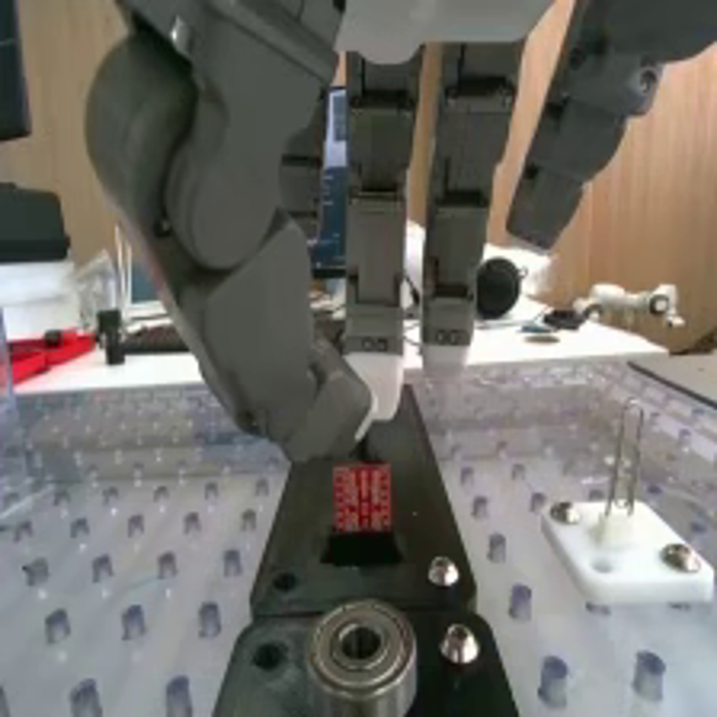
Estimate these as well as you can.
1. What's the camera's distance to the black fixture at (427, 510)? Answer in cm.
16.9
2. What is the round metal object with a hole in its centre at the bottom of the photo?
It is a metal ball bearing.
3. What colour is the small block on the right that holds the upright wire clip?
White
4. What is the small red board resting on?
The small red board is resting on a black fixture.
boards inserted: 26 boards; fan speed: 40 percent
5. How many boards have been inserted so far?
26 boards
